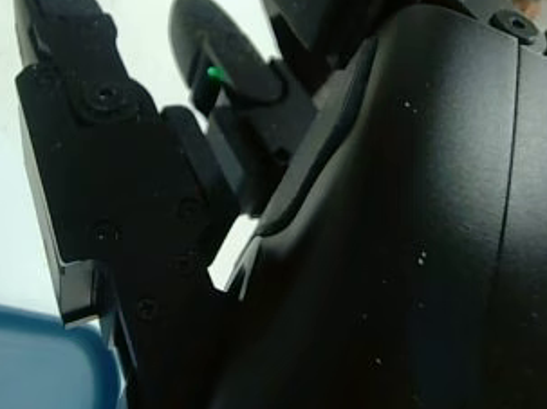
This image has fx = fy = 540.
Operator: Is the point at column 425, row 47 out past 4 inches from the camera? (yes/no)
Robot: no
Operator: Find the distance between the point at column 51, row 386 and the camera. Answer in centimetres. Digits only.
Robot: 25.8
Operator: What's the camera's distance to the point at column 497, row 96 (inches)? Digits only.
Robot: 2.7
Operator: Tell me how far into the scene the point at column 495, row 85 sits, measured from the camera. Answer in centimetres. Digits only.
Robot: 6.9
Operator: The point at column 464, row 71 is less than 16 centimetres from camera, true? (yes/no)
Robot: yes
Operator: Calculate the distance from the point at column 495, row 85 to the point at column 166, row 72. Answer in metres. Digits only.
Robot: 0.345
